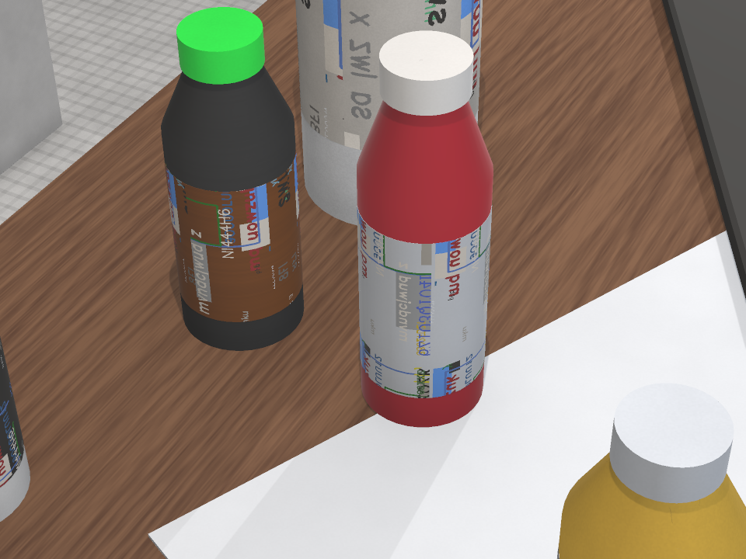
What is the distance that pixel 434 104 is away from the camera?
48.9 centimetres

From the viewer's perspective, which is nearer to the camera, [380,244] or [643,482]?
[643,482]

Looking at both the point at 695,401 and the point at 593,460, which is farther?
the point at 593,460

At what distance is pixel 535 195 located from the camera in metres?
0.68

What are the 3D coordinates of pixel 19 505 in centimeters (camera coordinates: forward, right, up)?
(54.4, -12.4, -7.9)

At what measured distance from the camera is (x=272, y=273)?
0.58 metres

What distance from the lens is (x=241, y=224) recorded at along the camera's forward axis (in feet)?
1.85

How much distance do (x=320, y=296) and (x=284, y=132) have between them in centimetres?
9.4

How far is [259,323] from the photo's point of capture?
1.959 ft

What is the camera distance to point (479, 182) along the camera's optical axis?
1.675 feet

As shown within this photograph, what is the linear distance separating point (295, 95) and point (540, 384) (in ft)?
0.74

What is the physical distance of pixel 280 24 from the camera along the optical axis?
2.598 feet

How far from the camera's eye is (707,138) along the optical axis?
2.266ft

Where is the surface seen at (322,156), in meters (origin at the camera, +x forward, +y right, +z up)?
(0.653, -0.021, 0.052)

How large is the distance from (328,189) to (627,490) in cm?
29.2

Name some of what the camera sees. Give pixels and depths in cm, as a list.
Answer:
- bottle (232,185): 55.3 cm

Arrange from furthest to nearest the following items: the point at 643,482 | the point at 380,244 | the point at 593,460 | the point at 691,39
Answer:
1. the point at 691,39
2. the point at 593,460
3. the point at 380,244
4. the point at 643,482
